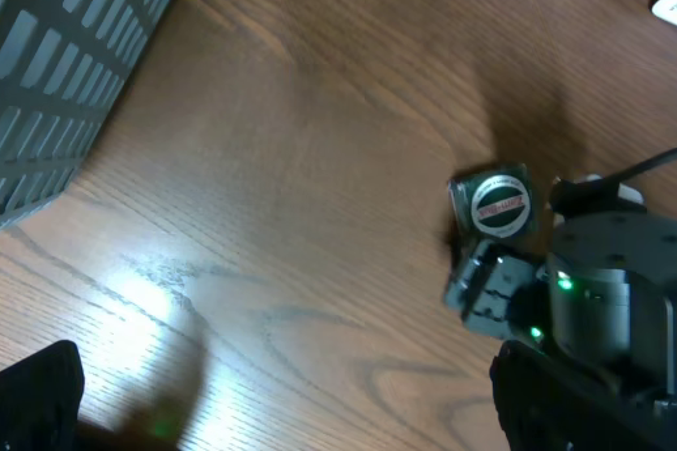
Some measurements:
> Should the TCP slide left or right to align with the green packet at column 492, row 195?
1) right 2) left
1)
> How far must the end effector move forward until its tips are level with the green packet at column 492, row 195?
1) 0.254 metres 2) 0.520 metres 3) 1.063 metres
1)
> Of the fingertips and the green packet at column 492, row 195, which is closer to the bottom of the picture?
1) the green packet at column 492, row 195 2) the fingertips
2)
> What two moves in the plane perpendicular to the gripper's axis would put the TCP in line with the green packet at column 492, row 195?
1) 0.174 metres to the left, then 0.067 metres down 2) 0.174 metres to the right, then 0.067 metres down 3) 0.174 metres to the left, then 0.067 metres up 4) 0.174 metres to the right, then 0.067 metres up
2)
